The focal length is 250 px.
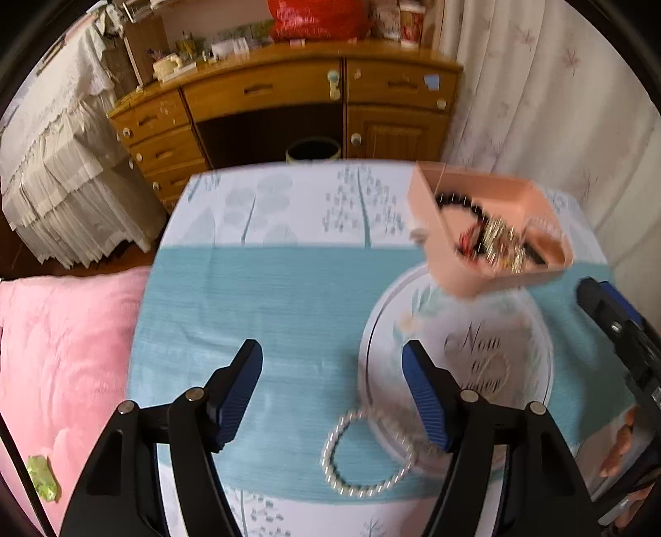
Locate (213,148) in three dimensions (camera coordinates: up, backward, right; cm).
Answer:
(49.2, -78.6, -43.0)

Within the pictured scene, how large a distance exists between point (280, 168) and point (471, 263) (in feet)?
0.830

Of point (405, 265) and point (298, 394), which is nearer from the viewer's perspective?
point (298, 394)

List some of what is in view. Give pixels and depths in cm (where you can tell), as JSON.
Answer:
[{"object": "wooden desk", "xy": [288, 99], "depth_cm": 59.7}, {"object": "pearl bracelet", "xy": [364, 454]}, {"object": "pink quilt", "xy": [61, 351]}, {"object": "pink box", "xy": [486, 231], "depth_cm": 21.4}, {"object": "table", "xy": [269, 297], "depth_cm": 22.1}, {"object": "round white printed tray", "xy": [457, 351], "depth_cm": 19.0}]

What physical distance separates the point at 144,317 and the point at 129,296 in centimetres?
24.3

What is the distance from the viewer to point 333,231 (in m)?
0.251

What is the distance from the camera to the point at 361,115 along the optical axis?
0.647 metres

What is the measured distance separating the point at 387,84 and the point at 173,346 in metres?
0.771

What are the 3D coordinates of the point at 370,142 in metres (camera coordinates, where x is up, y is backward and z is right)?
(0.449, -0.736, 0.135)

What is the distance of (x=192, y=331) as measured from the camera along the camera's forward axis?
0.207 m

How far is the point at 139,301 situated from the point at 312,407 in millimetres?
403

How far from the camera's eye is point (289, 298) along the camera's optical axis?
0.219 m

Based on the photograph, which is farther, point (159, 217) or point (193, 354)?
point (159, 217)

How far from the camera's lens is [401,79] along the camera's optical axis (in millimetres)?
527

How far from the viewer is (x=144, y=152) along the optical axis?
2.229 ft

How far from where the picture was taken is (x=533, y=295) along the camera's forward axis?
0.679 feet

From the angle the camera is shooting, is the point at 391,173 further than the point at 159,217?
No

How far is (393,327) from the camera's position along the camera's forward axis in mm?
203
